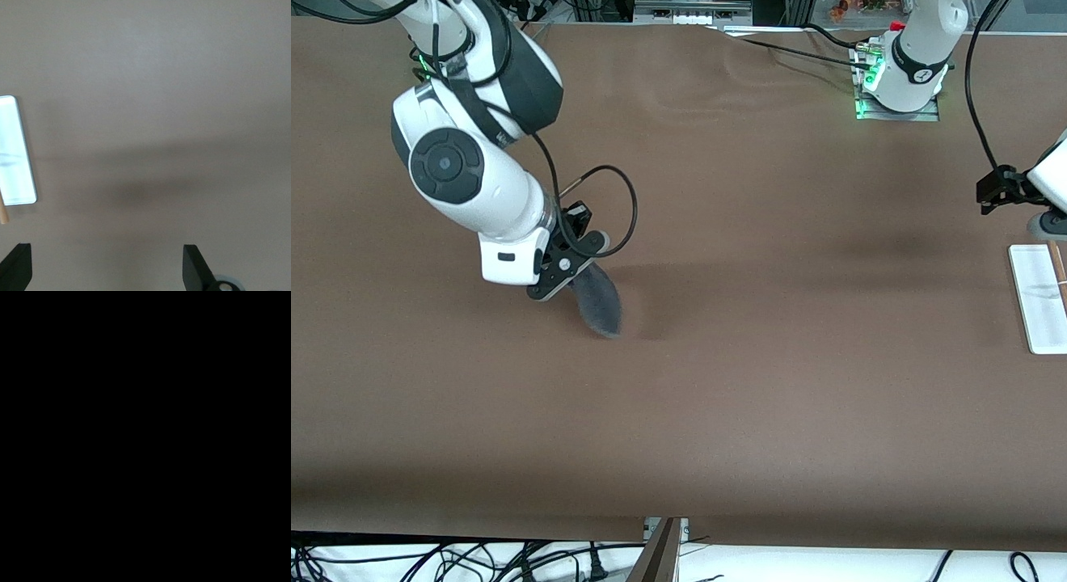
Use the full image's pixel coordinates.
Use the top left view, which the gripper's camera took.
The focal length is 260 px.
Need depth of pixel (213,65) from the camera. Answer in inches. From the lens, pixel (213,65) is about 19.5 inches away.
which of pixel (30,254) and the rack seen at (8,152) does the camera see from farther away Between pixel (30,254) and the rack seen at (8,152), the one lying at greater depth is the rack seen at (8,152).
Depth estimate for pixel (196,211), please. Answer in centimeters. Pixel (196,211) lies at roughly 55.8 centimeters from the camera.
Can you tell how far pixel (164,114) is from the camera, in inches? Relative to the camera, pixel (164,114) sits at a depth of 20.3 inches.
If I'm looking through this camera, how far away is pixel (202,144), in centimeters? The camera is separated from pixel (202,144) by 52.8 centimeters.
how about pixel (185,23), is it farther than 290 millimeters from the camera yes
